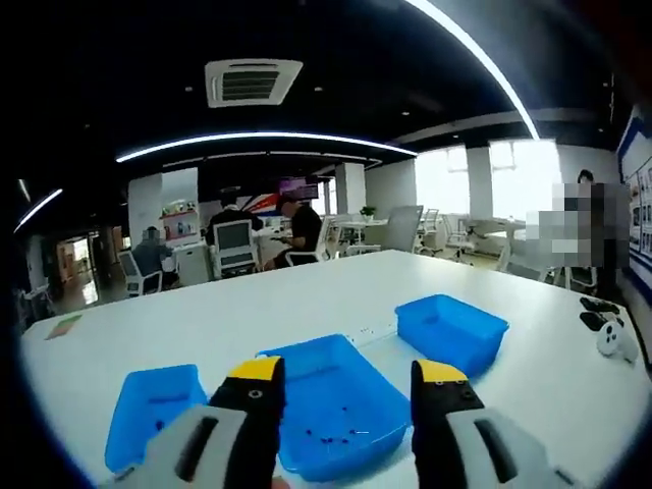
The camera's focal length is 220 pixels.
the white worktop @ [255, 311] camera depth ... 497 millimetres
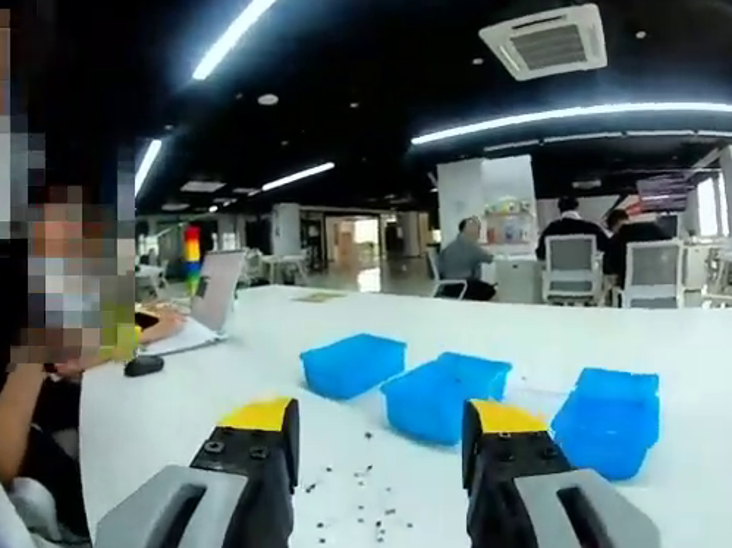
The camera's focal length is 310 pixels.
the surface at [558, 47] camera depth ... 1568 millimetres
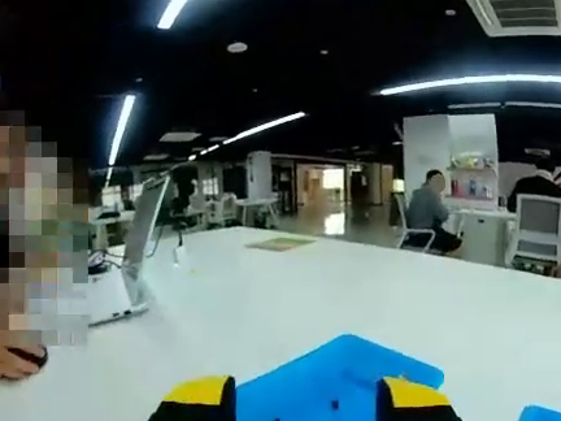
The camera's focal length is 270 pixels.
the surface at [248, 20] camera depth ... 2214 millimetres
